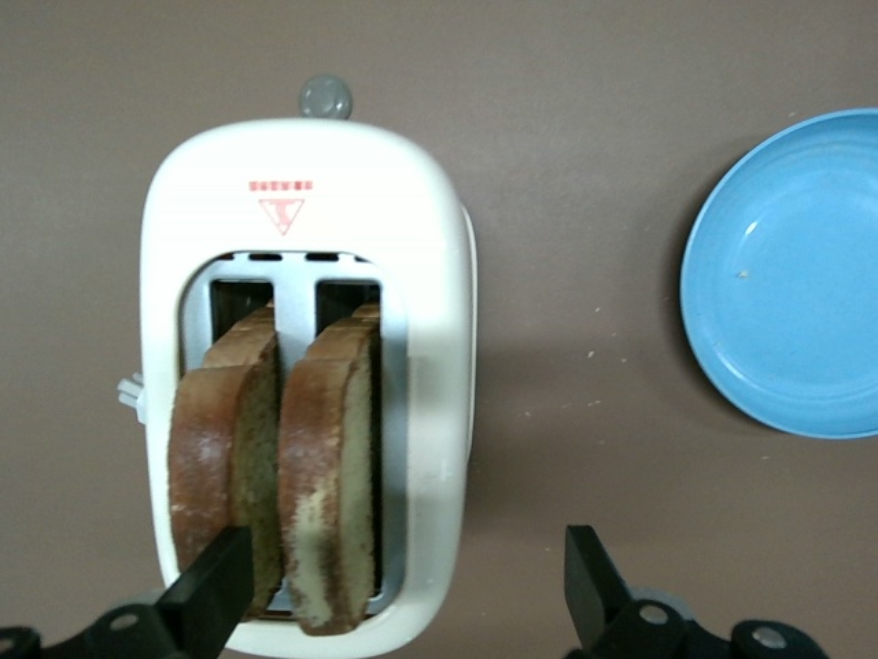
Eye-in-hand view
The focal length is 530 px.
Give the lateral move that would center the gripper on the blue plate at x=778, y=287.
0.225 m to the right

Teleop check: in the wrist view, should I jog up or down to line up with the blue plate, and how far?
0.077 m up

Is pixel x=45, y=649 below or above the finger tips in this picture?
below

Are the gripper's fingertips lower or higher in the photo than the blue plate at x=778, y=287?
lower

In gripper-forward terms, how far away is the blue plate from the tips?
0.182 m

